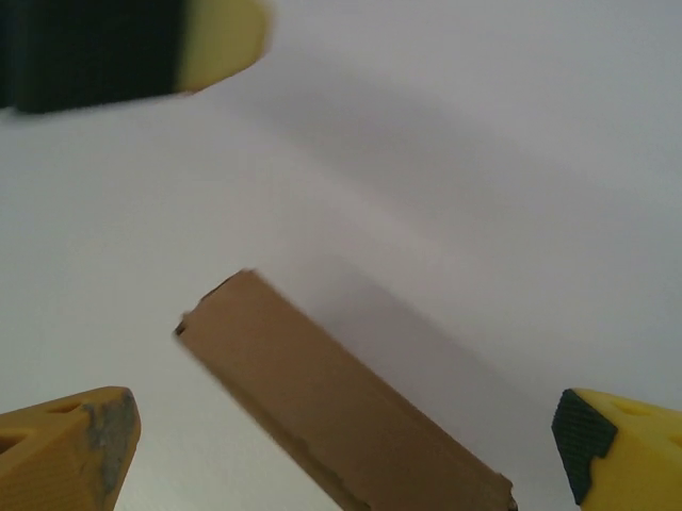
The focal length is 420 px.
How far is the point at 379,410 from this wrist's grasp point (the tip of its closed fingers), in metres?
0.08

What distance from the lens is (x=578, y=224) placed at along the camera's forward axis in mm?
311

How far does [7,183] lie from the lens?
1.247 ft

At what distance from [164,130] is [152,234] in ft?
0.38

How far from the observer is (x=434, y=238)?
315 mm

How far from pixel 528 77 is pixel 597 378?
0.27 meters

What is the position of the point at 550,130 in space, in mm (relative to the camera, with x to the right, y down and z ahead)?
(177, -107, 353)

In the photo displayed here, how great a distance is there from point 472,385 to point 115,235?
299 mm

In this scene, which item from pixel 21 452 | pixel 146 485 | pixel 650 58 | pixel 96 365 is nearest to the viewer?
pixel 21 452

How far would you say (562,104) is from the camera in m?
0.36

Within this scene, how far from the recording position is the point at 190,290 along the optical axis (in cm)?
31.3

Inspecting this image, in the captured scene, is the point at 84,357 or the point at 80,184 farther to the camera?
the point at 80,184

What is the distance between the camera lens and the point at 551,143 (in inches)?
13.67

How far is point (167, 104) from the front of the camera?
0.41 meters

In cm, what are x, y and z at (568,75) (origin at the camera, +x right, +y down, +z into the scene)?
(20.8, -16.6, 38.1)

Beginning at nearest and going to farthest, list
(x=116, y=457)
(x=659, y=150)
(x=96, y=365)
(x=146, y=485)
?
(x=116, y=457) < (x=146, y=485) < (x=96, y=365) < (x=659, y=150)

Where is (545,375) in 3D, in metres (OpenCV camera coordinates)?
(0.129, 0.077, 0.265)

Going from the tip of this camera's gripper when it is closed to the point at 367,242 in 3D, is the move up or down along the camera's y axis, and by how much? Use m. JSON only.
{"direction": "up", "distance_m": 0.045}

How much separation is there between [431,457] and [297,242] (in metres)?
0.20

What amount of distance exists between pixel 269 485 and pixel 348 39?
40.8 centimetres

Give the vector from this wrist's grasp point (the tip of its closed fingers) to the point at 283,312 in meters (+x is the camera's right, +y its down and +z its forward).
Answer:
(-0.028, -0.009, 0.096)

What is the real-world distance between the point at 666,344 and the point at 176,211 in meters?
0.37

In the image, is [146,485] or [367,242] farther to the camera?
[367,242]

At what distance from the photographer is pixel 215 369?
17.9 centimetres

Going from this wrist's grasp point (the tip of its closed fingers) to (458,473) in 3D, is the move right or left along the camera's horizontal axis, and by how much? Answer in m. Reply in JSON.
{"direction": "right", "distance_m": 0.041}

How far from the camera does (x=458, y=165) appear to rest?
0.34m

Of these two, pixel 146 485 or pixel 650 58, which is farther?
pixel 650 58
